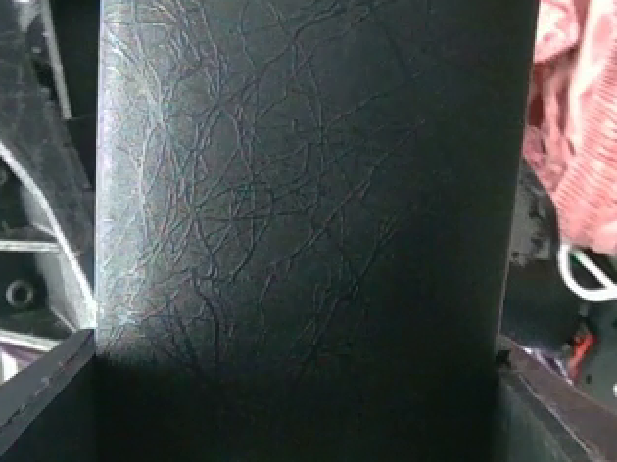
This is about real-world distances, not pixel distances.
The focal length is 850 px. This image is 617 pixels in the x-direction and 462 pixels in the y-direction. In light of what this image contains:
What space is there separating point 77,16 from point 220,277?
14.7 cm

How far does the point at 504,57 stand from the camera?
112 mm

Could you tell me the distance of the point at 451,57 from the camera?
108 mm

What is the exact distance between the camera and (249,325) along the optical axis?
11.4 cm

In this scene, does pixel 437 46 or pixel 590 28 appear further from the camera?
pixel 590 28

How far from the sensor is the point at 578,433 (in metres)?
0.095

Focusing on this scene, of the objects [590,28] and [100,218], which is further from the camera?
[590,28]

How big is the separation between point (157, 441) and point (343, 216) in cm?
4.3

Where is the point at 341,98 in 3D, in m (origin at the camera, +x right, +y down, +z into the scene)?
(0.004, -0.017, 0.107)

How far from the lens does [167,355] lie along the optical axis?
4.63 inches

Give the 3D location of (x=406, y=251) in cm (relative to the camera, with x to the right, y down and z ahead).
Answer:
(1.3, 0.3, 11.2)

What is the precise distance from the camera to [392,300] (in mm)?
113

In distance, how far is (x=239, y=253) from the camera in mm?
112

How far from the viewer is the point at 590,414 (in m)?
0.101

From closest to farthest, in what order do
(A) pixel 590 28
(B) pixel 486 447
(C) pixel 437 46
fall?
(C) pixel 437 46 < (B) pixel 486 447 < (A) pixel 590 28

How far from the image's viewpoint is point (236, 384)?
4.54 inches

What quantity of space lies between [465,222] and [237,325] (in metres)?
0.034

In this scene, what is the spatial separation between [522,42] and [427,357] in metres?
0.044

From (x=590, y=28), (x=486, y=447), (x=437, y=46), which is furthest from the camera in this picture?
(x=590, y=28)

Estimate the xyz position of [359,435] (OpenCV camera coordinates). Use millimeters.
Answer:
(7, 28, 116)

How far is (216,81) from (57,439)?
51mm

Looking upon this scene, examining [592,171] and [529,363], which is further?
[592,171]
